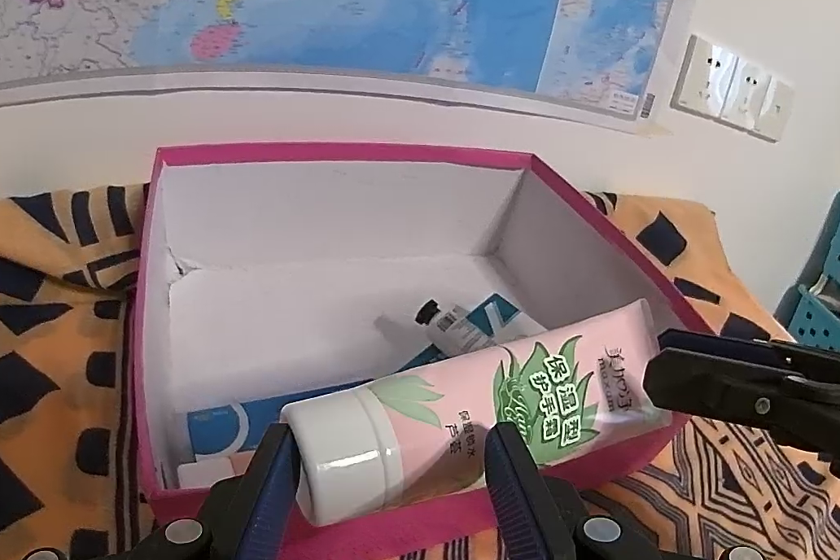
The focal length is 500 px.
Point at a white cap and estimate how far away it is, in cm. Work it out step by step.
Pixel: (344, 433)
Edge pixels: (328, 393), (358, 515)
Apparent span = sqrt((358 - 328)^2 + (515 - 393)^2) = 126 px
Physical span: about 3.0 cm
Depth = focal length * physical span / apparent span = 500 * 3.0 / 126 = 11.9 cm
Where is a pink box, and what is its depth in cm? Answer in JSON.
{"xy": [290, 264], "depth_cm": 38.2}
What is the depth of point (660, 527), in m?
0.259
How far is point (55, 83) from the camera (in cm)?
28.6
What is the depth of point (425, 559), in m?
0.231
